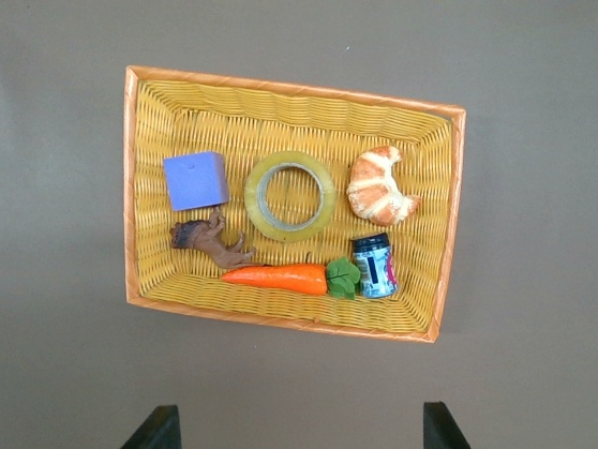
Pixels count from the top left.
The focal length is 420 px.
If you compare the yellow basket at 245,120 and the tape at 286,233, the one nearest the gripper jaws is the tape.
